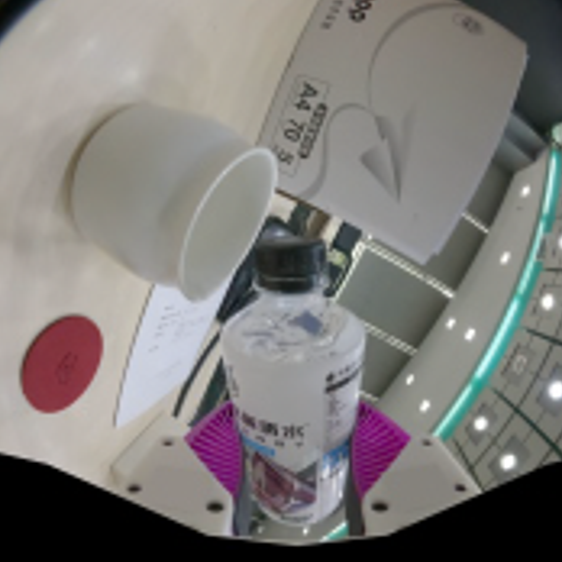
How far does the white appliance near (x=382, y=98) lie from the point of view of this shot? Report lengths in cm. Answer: Its depth is about 20.9 cm.
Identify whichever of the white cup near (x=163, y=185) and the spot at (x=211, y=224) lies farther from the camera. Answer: It's the spot at (x=211, y=224).
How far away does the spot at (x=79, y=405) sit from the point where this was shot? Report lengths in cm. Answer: Around 18.6 cm.
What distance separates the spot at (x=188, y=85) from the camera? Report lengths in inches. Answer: Its depth is about 5.8 in.
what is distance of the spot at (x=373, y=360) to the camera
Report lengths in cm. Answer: Its depth is about 520.6 cm.
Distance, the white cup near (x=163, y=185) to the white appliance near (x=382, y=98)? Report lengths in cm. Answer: approx 22.4 cm
